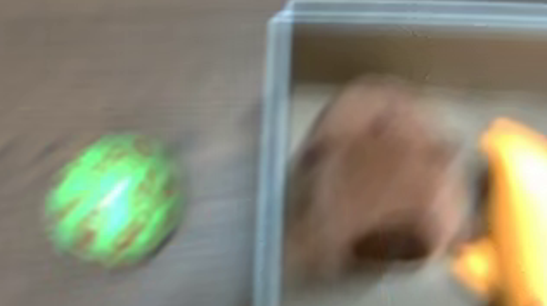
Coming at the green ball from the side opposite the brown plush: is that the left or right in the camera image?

left

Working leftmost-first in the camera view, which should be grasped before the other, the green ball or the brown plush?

the green ball

